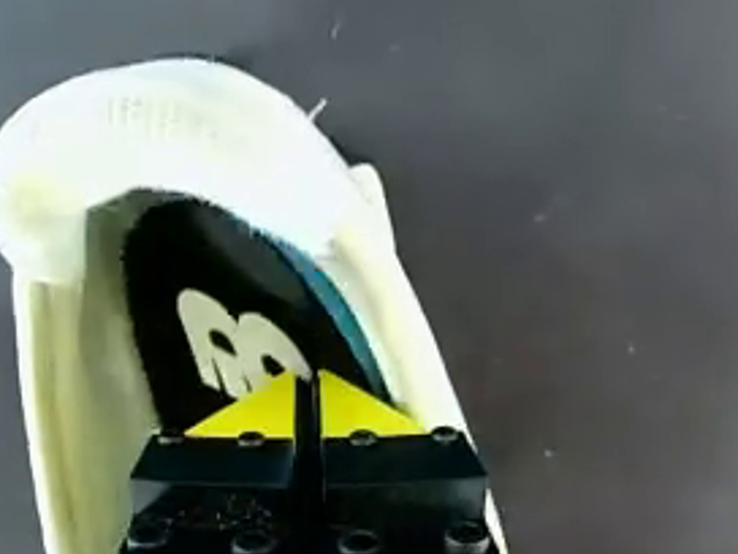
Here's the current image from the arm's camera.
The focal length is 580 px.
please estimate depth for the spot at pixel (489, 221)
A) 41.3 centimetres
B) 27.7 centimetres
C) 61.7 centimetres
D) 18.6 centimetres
D

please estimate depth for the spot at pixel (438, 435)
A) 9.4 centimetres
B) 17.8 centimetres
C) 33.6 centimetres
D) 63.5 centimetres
A

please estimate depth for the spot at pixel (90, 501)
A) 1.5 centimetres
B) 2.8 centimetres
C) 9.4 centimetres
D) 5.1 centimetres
C

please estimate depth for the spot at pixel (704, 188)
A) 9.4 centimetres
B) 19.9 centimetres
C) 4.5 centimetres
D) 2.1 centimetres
B

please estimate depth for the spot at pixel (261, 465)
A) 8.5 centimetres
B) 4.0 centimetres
A

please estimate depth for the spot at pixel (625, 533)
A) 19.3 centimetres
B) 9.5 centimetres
A

